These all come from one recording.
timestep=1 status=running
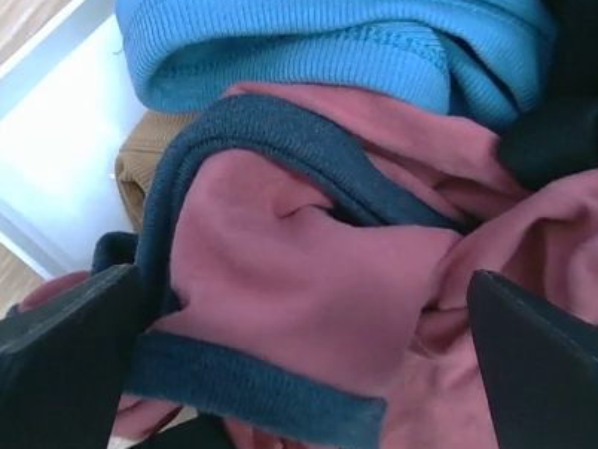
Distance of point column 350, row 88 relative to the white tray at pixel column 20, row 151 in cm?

14.8 centimeters

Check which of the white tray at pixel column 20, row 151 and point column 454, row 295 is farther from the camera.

the white tray at pixel column 20, row 151

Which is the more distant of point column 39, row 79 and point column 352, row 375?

point column 39, row 79

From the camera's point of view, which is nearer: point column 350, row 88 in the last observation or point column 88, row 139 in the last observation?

point column 350, row 88 in the last observation

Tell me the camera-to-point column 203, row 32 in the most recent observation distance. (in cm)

15.9 centimeters

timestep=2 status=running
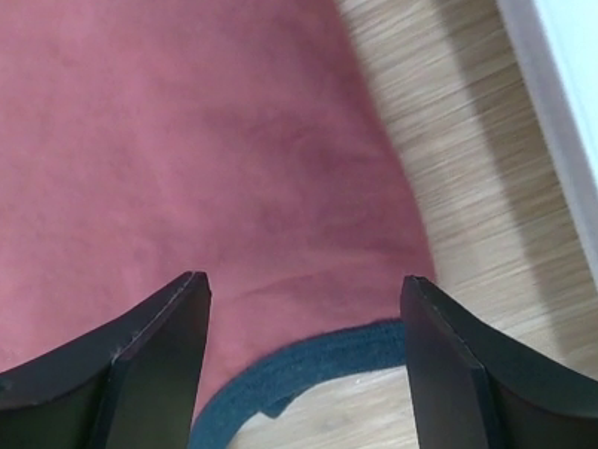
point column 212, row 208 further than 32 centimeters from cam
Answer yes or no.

no

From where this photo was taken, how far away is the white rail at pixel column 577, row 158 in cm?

14.4 centimeters

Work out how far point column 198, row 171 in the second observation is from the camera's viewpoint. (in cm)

22.2 centimeters

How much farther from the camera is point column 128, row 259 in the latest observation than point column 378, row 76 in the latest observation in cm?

3.8 centimeters

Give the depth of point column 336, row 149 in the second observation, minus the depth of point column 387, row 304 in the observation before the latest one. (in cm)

6.6 centimeters

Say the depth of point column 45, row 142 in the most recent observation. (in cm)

23.2 centimeters

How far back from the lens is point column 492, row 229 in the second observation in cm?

20.5 centimeters

